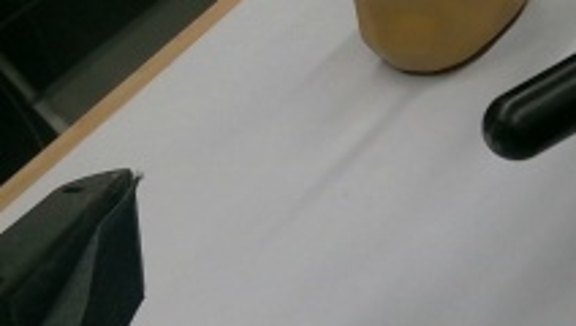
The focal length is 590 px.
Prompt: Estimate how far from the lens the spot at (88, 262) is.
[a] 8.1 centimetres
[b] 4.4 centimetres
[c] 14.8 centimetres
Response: [a] 8.1 centimetres

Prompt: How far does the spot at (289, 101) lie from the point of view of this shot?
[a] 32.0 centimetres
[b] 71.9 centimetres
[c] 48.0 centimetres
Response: [a] 32.0 centimetres

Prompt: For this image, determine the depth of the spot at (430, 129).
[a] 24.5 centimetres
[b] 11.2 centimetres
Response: [a] 24.5 centimetres

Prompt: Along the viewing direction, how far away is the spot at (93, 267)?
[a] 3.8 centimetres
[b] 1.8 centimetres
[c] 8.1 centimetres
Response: [c] 8.1 centimetres

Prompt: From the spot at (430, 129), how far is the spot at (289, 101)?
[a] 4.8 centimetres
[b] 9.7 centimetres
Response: [b] 9.7 centimetres

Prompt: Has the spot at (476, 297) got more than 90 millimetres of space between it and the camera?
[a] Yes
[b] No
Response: [a] Yes

